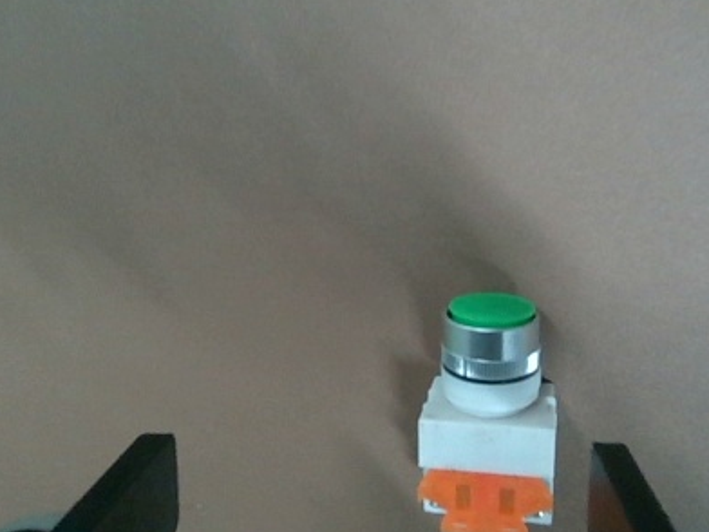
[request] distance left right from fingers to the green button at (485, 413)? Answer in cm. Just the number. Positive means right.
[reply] 2.5
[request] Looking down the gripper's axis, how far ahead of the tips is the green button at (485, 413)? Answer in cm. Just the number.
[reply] 2.0
